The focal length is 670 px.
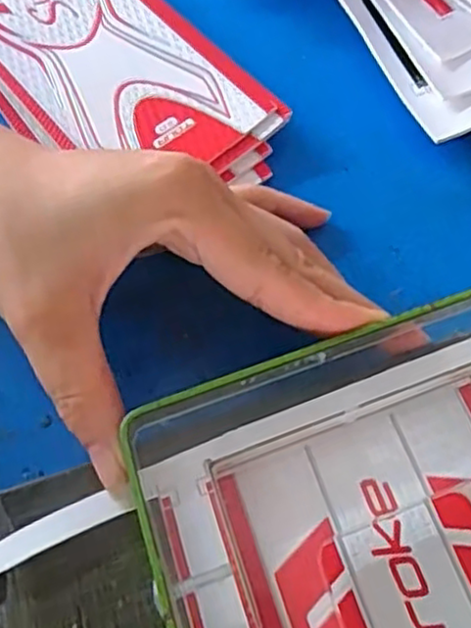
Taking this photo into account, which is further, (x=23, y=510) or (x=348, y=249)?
(x=348, y=249)

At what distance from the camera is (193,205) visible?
0.210 metres

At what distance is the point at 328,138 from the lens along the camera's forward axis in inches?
11.92

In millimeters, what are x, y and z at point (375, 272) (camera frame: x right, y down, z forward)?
(58, -18, 276)

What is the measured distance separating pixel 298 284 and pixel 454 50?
166mm

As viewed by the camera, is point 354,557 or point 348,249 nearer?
point 354,557

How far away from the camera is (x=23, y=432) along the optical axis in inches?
10.07

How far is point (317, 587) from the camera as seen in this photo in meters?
0.206

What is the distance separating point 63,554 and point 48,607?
14mm

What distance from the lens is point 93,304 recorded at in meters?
0.216

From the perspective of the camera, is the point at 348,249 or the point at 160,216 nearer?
the point at 160,216

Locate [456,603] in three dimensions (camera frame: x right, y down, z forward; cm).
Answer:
(6.4, 8.1, 20.8)

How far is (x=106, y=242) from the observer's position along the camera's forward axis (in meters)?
0.212

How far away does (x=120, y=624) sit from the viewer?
8.31 inches

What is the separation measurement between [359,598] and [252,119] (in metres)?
0.189

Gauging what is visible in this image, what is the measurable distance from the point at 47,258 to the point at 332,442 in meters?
0.107

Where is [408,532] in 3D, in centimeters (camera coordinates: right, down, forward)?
(5.3, 6.4, 21.6)

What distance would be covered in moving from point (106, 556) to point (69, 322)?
0.071 meters

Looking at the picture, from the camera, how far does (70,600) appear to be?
214mm

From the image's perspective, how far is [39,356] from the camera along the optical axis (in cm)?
20.9

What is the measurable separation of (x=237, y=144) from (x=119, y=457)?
0.476ft
